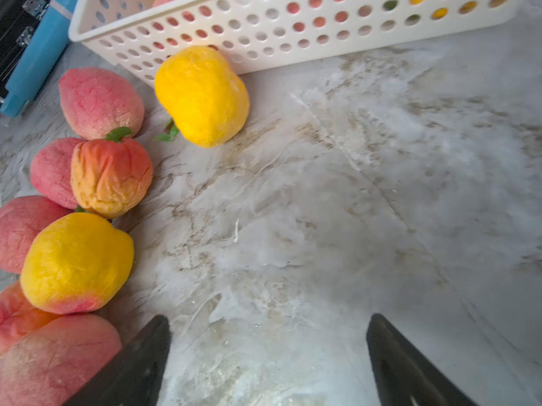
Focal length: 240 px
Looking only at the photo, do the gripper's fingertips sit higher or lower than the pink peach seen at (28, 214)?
Lower.
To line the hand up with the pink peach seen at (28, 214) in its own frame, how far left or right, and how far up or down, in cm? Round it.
Left 21 cm / down 2 cm.
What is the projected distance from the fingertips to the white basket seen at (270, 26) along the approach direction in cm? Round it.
14 cm.
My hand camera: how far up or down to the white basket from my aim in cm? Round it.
Up 11 cm.
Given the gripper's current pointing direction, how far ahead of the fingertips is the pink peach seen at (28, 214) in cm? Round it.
12 cm.
